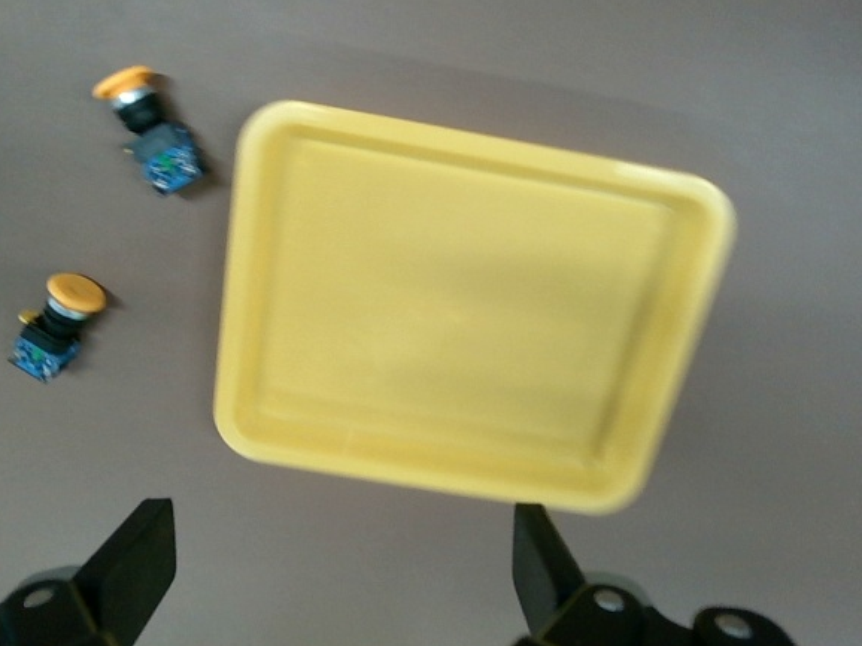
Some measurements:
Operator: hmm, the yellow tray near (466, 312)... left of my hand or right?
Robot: Right.
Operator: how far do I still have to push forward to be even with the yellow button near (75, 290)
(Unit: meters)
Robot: Approx. 0.253 meters.
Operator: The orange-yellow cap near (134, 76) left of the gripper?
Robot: Yes.
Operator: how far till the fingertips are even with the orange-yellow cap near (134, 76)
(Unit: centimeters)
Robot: Approx. 21.9 centimeters.
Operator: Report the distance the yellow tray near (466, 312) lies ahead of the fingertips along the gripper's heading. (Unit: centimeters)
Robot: Approx. 27.4 centimeters.
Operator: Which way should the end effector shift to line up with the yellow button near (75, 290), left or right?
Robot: Left.
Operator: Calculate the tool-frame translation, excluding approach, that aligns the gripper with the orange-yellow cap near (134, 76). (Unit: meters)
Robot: Left: 0.146 meters and up: 0.180 meters.
